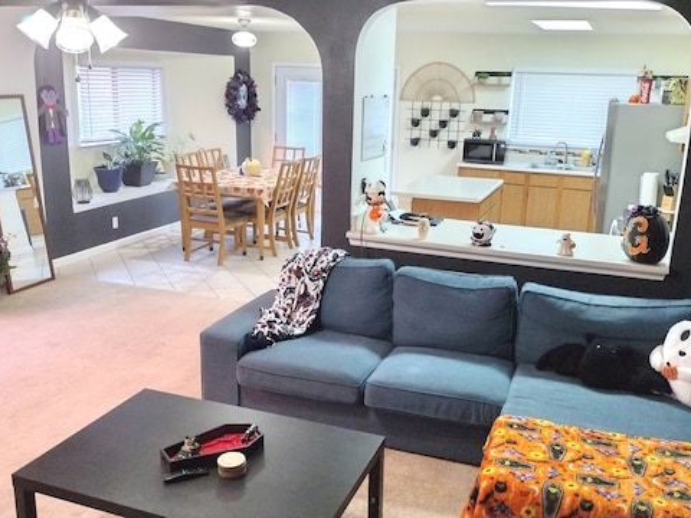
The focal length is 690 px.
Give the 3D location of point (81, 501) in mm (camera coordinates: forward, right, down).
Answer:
(2059, -783, 719)

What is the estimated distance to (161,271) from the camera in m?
6.10

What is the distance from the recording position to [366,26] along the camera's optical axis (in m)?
3.75

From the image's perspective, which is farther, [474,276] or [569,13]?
[569,13]

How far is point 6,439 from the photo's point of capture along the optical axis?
3.20 m

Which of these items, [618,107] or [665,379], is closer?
[665,379]

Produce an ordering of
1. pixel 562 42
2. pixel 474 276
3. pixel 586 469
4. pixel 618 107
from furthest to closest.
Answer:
pixel 562 42 → pixel 618 107 → pixel 474 276 → pixel 586 469

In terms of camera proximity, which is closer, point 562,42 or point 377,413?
point 377,413

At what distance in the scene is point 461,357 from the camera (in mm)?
3205

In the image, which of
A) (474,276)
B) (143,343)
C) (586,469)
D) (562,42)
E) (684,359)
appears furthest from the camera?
(562,42)

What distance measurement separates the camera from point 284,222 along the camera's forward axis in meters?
7.26

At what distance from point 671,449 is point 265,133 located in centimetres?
717

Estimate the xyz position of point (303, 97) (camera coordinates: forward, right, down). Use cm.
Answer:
(873, -54, -205)

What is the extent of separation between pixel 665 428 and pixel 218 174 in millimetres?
5342

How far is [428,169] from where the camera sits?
828 centimetres

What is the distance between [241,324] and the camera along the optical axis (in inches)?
132

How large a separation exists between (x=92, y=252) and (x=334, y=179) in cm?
344

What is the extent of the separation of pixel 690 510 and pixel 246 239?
5.47 m

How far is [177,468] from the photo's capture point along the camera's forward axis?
2.15 metres

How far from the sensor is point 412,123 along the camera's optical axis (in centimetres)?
818

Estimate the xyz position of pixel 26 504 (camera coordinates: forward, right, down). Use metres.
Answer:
(2.18, -1.00, 0.77)

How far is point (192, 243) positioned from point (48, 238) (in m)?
1.60

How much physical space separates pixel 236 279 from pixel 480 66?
3.86 m
